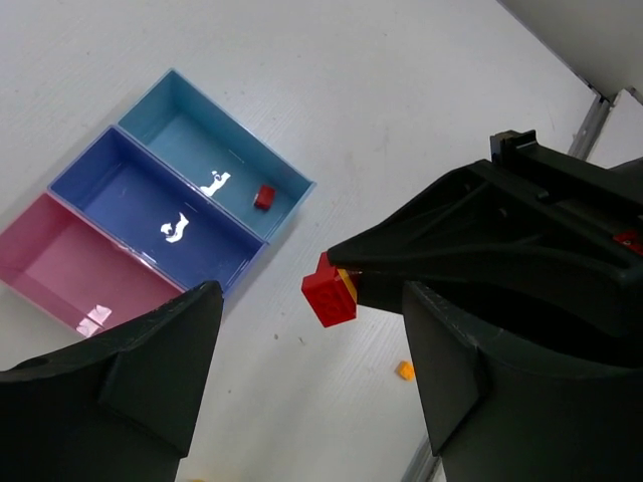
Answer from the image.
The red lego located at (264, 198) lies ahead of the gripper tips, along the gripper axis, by 215 mm.
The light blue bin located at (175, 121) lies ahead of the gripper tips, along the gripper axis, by 276 mm.
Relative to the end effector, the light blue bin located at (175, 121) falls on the left.
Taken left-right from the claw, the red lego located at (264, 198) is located 55 mm left.
